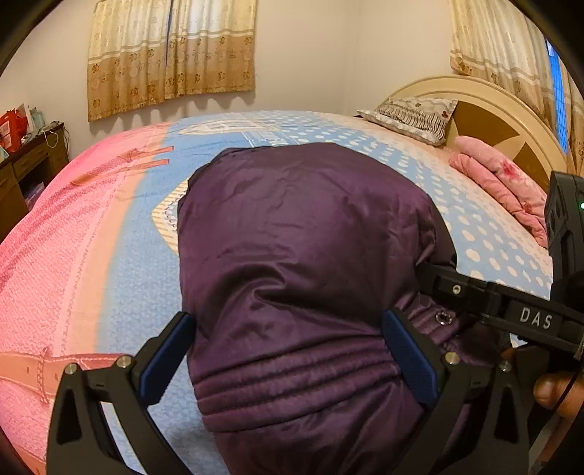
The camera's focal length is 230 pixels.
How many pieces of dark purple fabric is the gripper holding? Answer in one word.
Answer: One
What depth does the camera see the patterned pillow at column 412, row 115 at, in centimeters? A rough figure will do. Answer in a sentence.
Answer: Its depth is about 106 cm.
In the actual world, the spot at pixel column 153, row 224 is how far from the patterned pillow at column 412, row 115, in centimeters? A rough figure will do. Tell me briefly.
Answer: approx 150 cm
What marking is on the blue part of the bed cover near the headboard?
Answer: It has pale dots scattered over it.
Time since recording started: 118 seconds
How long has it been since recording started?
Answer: It has been 118 seconds since recording started.
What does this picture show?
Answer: A black gripper holds a piece of dark purple fabric above a bed with a colourful cover, in a room with patterned curtains.
